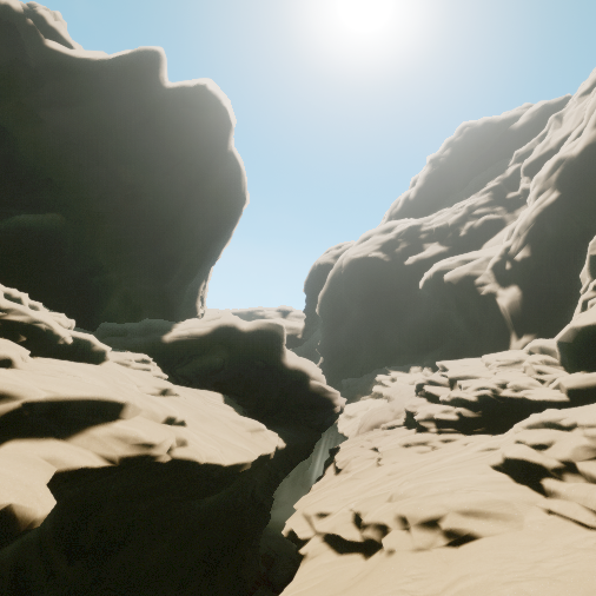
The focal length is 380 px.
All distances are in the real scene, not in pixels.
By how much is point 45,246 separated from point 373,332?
44.4m

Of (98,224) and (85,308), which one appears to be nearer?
(85,308)

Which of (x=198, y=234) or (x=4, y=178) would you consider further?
(x=198, y=234)

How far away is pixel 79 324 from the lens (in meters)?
27.8

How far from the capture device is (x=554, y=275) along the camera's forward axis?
30806 mm

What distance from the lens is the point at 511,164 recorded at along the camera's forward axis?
59.7 m

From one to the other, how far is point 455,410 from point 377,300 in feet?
144

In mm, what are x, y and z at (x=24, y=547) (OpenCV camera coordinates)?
(-4933, 4542, 6835)

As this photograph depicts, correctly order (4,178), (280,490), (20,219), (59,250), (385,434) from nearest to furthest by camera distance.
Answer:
1. (385,434)
2. (20,219)
3. (59,250)
4. (4,178)
5. (280,490)

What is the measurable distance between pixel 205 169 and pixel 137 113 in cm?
635

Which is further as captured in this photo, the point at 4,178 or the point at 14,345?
the point at 4,178

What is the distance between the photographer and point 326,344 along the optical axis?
7471cm

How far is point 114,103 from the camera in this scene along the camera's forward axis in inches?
1265

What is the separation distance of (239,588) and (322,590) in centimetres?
1002

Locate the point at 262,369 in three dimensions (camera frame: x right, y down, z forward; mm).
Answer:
(-1974, 4162, 21437)

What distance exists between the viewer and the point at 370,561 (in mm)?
7784

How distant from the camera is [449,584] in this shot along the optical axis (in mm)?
5754

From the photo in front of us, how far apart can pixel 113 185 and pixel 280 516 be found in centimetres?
3066

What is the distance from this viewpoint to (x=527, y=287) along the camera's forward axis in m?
31.6

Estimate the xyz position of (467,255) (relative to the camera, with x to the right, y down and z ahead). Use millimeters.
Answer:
(20728, -5062, 45126)

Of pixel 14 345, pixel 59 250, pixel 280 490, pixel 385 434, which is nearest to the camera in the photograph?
pixel 14 345

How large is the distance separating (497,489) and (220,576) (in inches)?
457

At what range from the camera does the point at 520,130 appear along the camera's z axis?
70.3 metres
